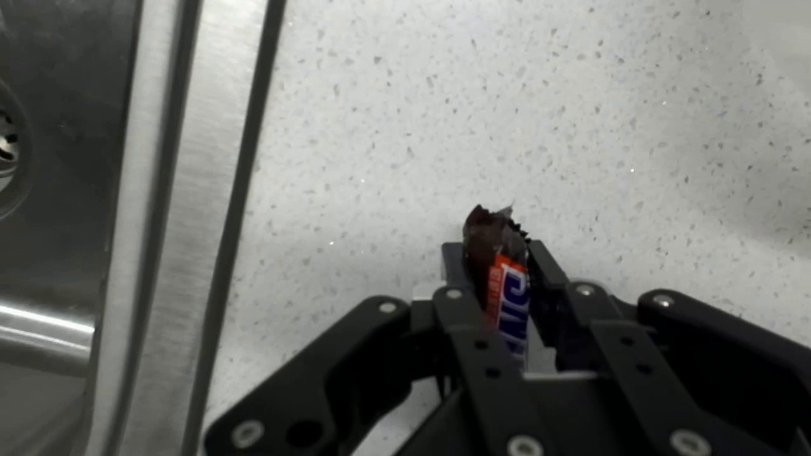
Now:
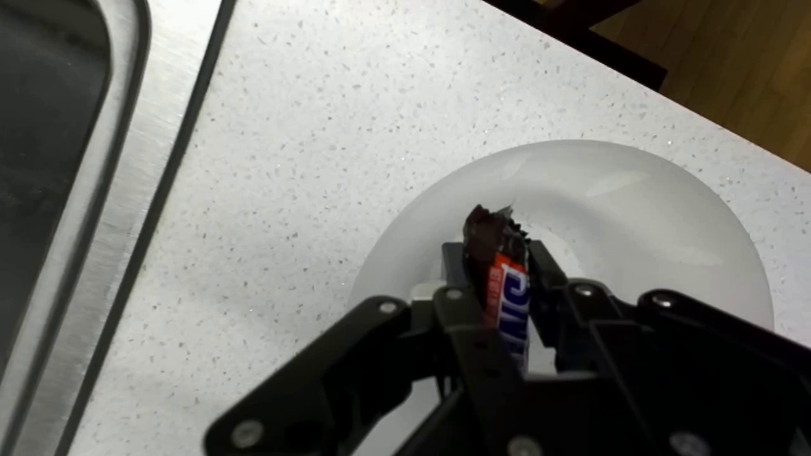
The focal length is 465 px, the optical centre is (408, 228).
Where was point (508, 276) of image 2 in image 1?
moved
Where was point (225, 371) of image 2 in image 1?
[471, 129]
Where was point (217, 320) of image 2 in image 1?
[452, 46]
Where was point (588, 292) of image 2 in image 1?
on the gripper
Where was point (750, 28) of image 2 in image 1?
out of view
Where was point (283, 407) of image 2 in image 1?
on the gripper
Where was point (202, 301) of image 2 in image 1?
[427, 17]
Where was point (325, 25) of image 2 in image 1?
out of view
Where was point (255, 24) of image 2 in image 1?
out of view
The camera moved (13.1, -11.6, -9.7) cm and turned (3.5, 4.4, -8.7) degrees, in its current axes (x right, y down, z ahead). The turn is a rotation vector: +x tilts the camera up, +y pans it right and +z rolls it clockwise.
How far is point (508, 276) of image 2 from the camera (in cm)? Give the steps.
Same point in image 1: it moved, so can't triangulate
Depth ≈ 15.4 cm
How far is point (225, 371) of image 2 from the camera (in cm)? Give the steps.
Same point in image 1: (471, 129)
Lens distortion: small
Without the rotation = (471, 129) rotated by (-3.5, -4.4, 8.7) degrees = (446, 167)
Parallax in x = 446 − 225 = 221 px
Pixels from centre = 446 − 408 = 38 px
Depth = (focal length × move right − pixels from centre × move ahead) / parallax = (465 × 13.1 − 38 × (-9.7)) / 221 = (6091.5 − (-368.6)) / 221 = 6460.1 / 221 = 29.2 cm
